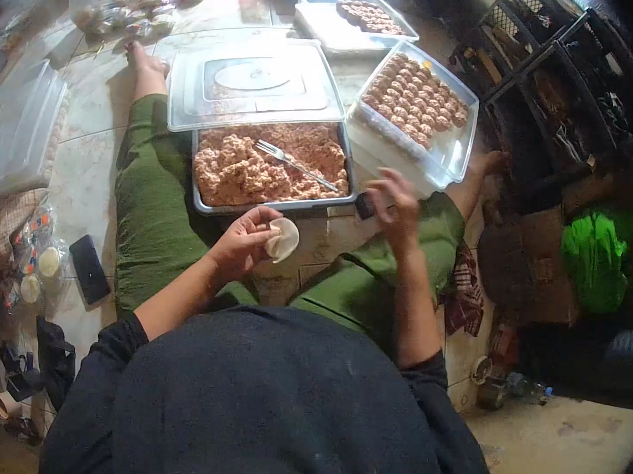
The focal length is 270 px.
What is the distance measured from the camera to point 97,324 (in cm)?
44.3

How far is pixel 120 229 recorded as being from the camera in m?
0.38

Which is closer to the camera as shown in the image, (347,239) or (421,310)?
(421,310)

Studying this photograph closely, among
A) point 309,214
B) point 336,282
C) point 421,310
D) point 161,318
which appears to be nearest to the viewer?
point 161,318

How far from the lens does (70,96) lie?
0.47m

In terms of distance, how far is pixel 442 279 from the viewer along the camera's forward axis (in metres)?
0.50

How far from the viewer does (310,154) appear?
52.9 centimetres

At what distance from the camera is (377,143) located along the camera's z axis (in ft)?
1.84

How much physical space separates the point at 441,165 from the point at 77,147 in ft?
3.02

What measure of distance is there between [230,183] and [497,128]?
37.62 inches

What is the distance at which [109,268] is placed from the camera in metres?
0.46

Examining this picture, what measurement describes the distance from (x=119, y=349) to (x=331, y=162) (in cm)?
47.8

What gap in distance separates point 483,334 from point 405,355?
1.643 ft

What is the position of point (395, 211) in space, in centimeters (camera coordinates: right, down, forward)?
(12.5, -4.1, 40.9)

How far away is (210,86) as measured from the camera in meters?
0.46

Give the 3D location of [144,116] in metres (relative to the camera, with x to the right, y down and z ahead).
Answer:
(-0.364, -0.274, 0.454)

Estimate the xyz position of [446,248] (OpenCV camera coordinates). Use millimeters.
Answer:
(274, 21, 515)

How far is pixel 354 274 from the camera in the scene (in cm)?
50.2

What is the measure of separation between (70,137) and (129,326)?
61.8 cm

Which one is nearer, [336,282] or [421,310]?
[421,310]

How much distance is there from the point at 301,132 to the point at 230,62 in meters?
0.24

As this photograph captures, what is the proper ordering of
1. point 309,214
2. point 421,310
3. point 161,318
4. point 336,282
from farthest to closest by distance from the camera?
point 309,214
point 336,282
point 421,310
point 161,318
